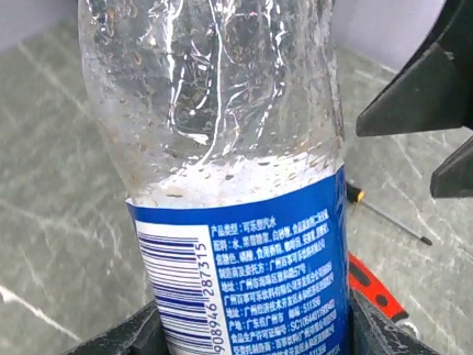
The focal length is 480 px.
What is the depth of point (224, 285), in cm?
9.9
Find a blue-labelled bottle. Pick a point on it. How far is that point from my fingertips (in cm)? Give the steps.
Where the fingertips would meet: pixel (270, 297), depth ~ 14.9 cm
Blue-labelled bottle: pixel (207, 48), depth ~ 8.8 cm
Forward = object depth - fingertip depth = 8.8 - 14.9 = -6.1 cm
Right of the fingertips ~ -0.9 cm
Down from the fingertips ~ -5.3 cm
Total distance = sqrt(forward**2 + right**2 + down**2) = sqrt((-6.1)**2 + (-0.9)**2 + (-5.3)**2) = 8.1 cm
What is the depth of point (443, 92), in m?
0.295
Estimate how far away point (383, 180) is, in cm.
61.2
